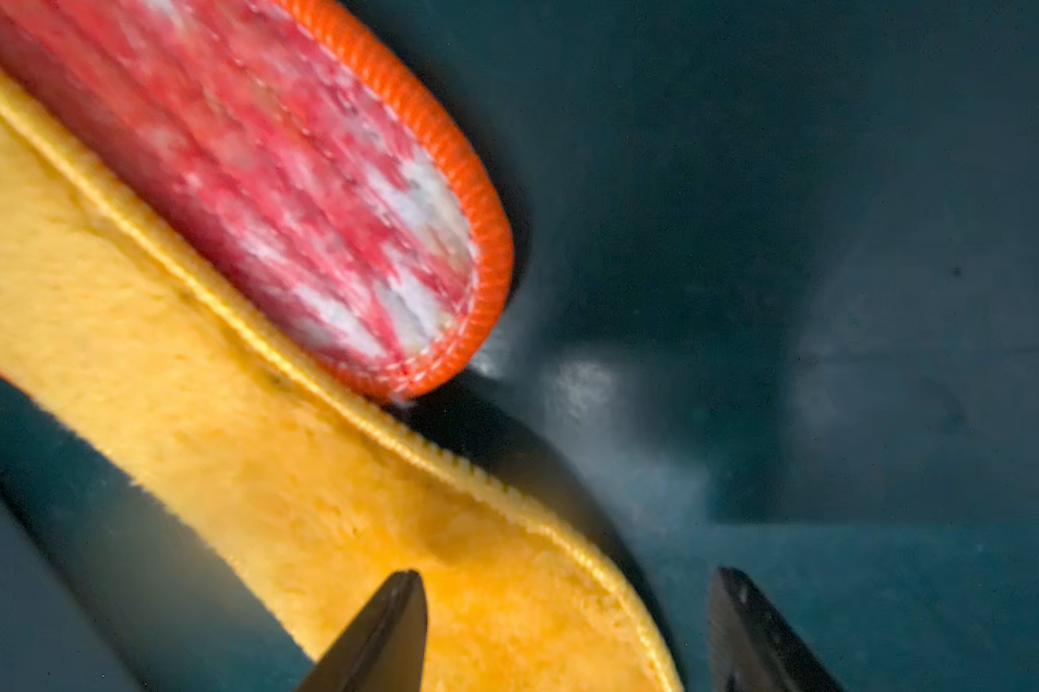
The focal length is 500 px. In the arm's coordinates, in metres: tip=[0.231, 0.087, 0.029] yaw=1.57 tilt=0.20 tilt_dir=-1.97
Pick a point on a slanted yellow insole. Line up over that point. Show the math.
Slanted yellow insole: pixel (211, 389)
Where the gripper would land: (566, 553)
Gap right in the image ≈ -0.073 m
Gap up in the image ≈ 0.031 m
Image right, in the arm's axes = (cos(yaw), sin(yaw)) = (cos(1.57), sin(1.57)) = (0.001, 1.000)
Image up, in the arm's axes = (-sin(yaw), cos(yaw)) = (-1.000, 0.001)
Move = gap right × image right + gap up × image up = -0.073 × (0.001, 1.000) + 0.031 × (-1.000, 0.001) = (-0.031, -0.073) m
New position = tip + move = (0.231, 0.087) + (-0.031, -0.073) = (0.200, 0.014) m
Distance to move = √((-0.031)² + (-0.073)²) = 0.079 m
Lined up to begin with (within 0.02 m)? 0.079 ≥ 0.02, so no
